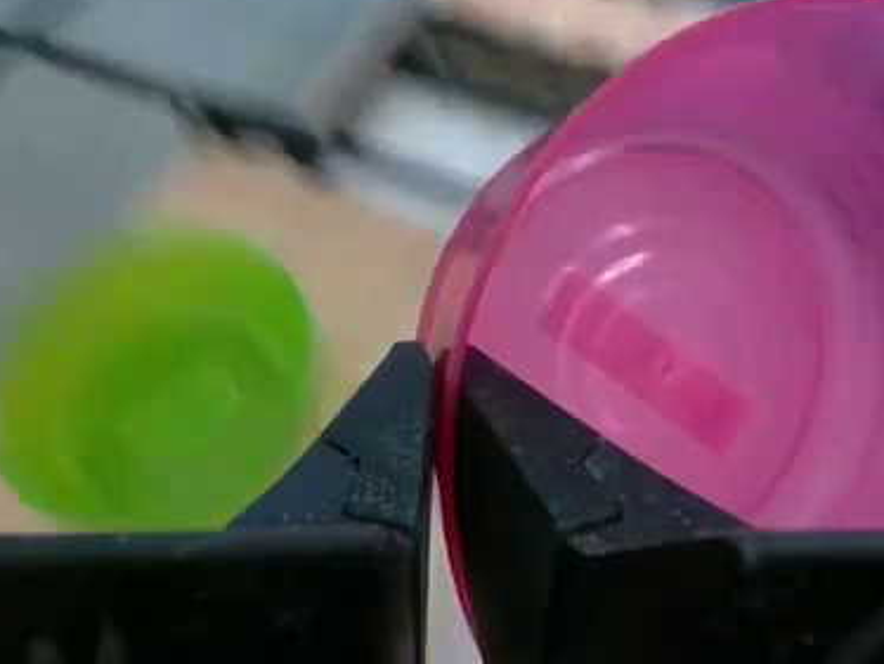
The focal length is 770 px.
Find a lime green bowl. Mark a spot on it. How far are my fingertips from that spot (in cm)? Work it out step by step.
Where the fingertips would meet: pixel (437, 381), depth ≈ 11.0 cm
Lime green bowl: pixel (147, 402), depth ≈ 30.8 cm
Ahead = object depth - fingertip depth = 30.8 - 11.0 = 19.8 cm
Right of the fingertips ≈ -9.8 cm
Down from the fingertips ≈ 4.4 cm
Total distance = √(ahead² + right² + down²) = √(19.8² + (-9.8)² + 4.4²) = 22.5 cm
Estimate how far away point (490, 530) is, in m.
0.08
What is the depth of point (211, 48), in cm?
195.7
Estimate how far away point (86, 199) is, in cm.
169.1
